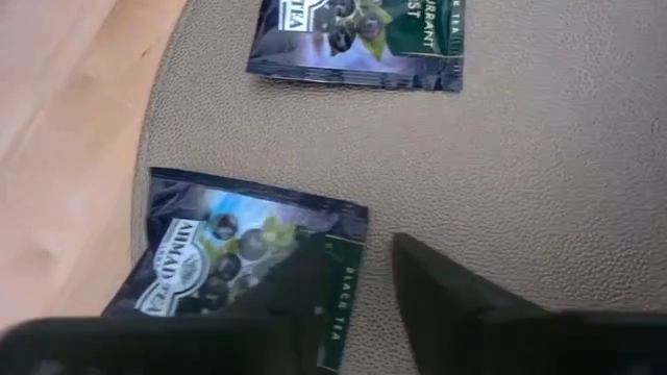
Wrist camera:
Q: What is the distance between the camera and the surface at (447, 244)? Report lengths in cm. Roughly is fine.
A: Maybe 11cm.
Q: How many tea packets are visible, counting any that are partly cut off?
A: Two packets
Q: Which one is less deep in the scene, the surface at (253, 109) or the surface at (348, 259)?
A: Closer: the surface at (348, 259)
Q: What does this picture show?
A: Dark Ahmad Tea packets with berry pictures lie on a textured grey-brown surface beside a pale wooden edge, with blurry black gripper parts in the foreground.
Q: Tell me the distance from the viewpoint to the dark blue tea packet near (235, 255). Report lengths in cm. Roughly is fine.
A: It's roughly 11cm from the lens.
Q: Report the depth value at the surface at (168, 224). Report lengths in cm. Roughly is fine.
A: It's 11cm away.
